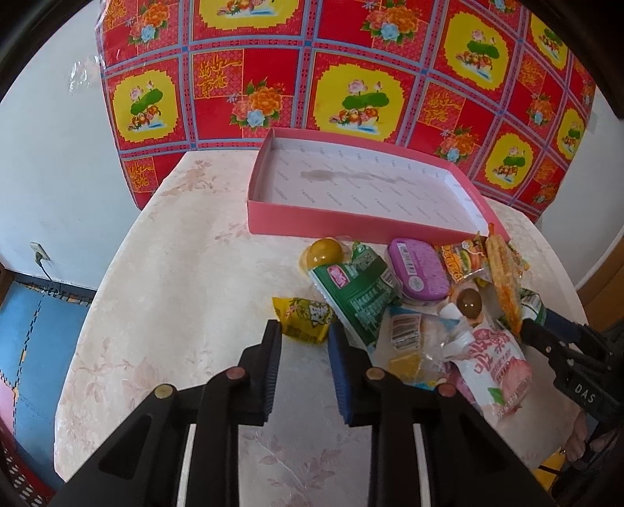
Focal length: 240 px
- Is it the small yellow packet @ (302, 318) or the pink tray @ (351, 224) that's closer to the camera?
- the small yellow packet
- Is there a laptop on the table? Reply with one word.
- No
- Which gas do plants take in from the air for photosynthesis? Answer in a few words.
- Carbon dioxide
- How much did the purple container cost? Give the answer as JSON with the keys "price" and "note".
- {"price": null, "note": "The photo doesn't show what the purple container cost."}
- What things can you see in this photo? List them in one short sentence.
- I can see a pale table, a pink-sided open box, a purple container, a green packet, a small yellow packet, other packaged items, a red patterned sheet and black gripper jaws.
